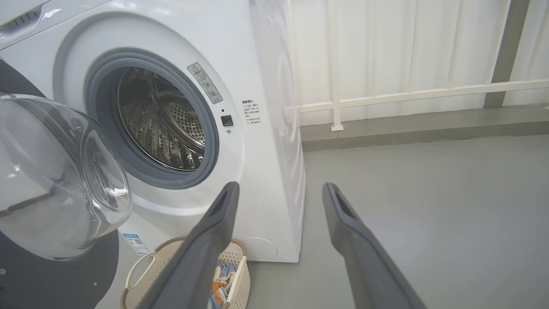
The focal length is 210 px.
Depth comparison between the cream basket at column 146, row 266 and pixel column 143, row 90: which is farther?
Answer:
Pixel column 143, row 90
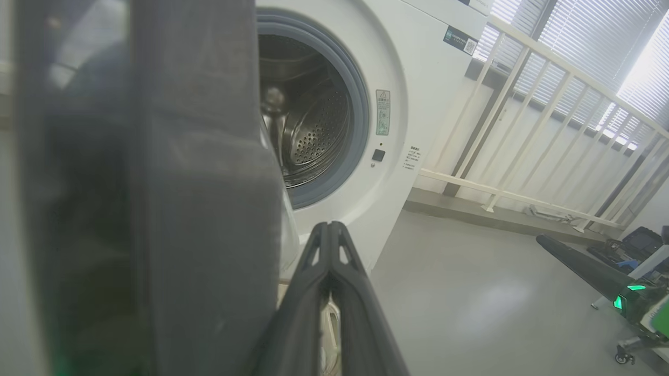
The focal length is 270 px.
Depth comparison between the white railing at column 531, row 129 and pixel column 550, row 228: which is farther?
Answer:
Pixel column 550, row 228
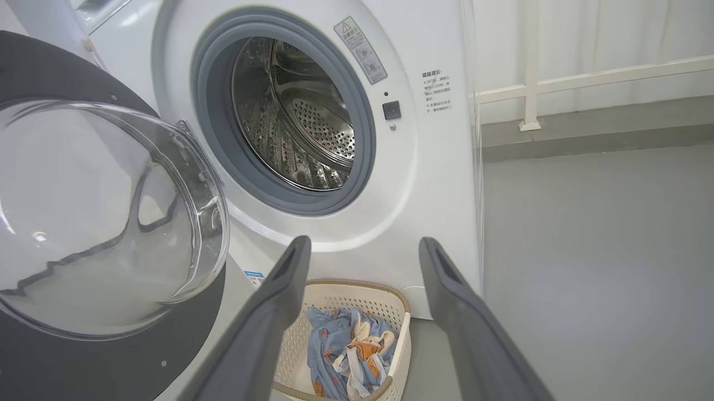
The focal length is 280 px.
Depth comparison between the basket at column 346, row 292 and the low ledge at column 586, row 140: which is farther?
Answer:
The low ledge
